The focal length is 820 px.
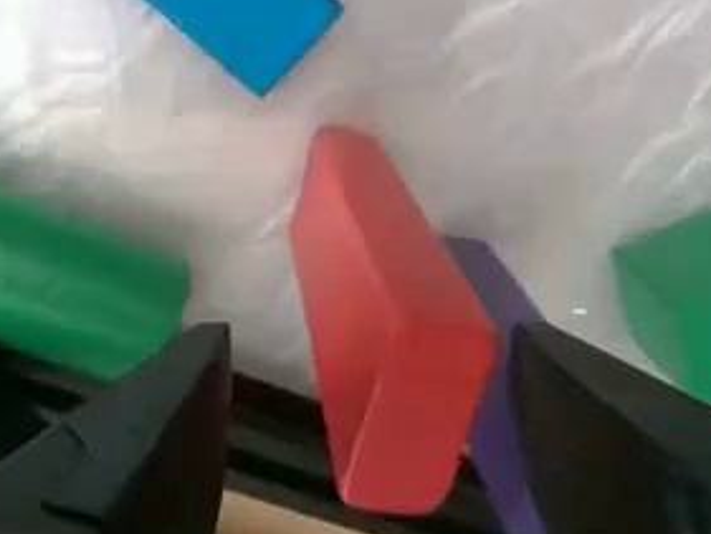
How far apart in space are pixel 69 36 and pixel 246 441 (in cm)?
10.3

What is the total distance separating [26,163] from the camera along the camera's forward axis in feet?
0.585

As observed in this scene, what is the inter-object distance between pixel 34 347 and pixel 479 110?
0.111m

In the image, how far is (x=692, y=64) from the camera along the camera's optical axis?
0.192m

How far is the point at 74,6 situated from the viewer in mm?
165

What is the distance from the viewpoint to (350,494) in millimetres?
124

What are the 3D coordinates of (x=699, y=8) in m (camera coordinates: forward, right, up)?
(0.187, 0.076, 0.058)

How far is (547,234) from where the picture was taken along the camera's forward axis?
206 mm

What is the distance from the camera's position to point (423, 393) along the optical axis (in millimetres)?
121

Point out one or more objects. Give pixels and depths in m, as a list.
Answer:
- small red bar [388, 347]: 0.119 m
- green block [16, 269]: 0.160 m

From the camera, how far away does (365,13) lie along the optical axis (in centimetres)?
17.6

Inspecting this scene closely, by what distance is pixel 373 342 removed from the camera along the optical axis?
125 millimetres

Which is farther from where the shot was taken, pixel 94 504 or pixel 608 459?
pixel 608 459

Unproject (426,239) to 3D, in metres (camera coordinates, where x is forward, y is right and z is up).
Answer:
(0.144, 0.012, 0.005)

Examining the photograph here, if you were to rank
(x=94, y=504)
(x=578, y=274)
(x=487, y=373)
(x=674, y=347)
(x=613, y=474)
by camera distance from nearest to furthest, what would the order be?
(x=94, y=504), (x=613, y=474), (x=487, y=373), (x=674, y=347), (x=578, y=274)

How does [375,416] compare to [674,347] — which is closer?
[375,416]

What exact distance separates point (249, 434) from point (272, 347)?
0.073ft

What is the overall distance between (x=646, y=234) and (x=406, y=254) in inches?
3.81
